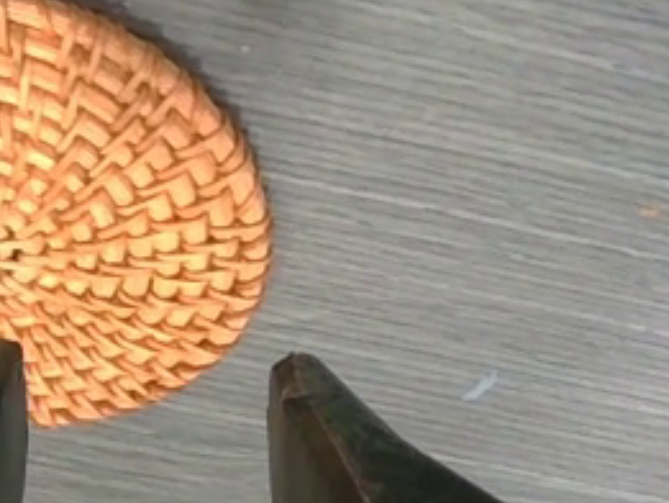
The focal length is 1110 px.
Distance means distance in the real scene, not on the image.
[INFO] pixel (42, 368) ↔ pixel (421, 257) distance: 8 cm
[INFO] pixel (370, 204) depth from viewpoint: 20 cm
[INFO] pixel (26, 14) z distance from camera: 16 cm
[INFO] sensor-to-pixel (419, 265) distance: 21 cm
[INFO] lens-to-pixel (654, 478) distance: 26 cm
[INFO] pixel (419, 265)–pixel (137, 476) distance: 9 cm
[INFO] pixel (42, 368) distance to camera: 22 cm
